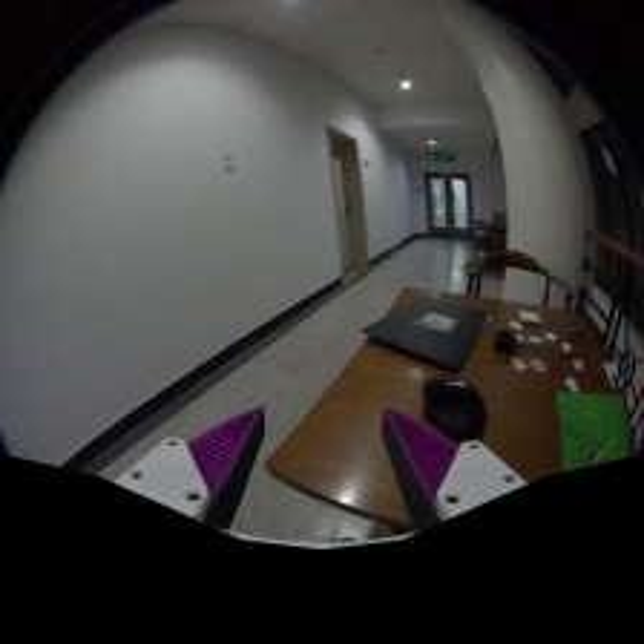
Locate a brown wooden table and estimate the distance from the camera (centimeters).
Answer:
[360,426], 32.6 centimeters

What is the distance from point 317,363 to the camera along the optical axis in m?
1.753

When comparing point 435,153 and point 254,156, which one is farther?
point 435,153

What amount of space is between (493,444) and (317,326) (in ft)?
6.736

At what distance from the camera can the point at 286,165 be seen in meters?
1.952

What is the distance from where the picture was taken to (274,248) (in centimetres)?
207.8

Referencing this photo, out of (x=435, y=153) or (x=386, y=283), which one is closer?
(x=386, y=283)

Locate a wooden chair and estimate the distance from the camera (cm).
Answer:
(516, 260), 104.7 cm

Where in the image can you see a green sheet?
(593, 426)

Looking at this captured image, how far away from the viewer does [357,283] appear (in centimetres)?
328.9

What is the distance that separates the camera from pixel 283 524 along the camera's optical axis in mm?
749

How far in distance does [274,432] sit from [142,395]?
892mm

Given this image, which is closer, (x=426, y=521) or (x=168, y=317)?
(x=426, y=521)

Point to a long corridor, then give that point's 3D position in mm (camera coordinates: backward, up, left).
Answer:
[274,360], at (-1832, -294, 356)

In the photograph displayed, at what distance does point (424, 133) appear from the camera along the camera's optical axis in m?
3.735

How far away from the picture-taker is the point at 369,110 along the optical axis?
315.8 cm

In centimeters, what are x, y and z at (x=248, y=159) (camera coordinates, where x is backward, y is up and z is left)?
(-159.5, 125.2, 57.2)

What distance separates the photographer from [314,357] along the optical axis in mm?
1817

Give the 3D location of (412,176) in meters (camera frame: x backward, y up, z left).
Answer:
(-5.564, 3.822, -2.384)

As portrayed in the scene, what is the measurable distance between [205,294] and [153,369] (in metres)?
0.618

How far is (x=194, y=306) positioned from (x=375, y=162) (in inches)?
147.82

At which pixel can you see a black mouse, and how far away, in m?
(452, 409), 0.282 m
